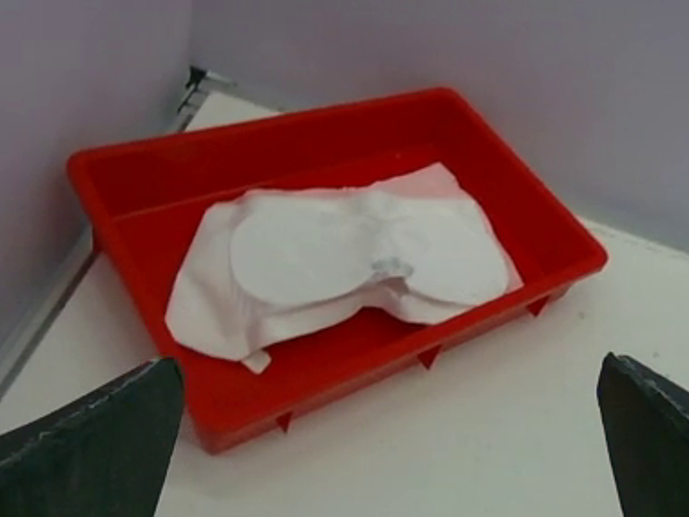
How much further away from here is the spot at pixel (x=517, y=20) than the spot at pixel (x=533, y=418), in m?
0.110 m
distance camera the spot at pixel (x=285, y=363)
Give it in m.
0.621 m
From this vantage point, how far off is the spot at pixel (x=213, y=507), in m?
0.533 m
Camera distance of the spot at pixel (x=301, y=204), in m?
0.685 m
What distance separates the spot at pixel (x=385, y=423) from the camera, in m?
0.605 m
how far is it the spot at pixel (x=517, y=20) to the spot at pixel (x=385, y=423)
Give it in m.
0.449 m
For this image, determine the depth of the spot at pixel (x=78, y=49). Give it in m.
0.600 m
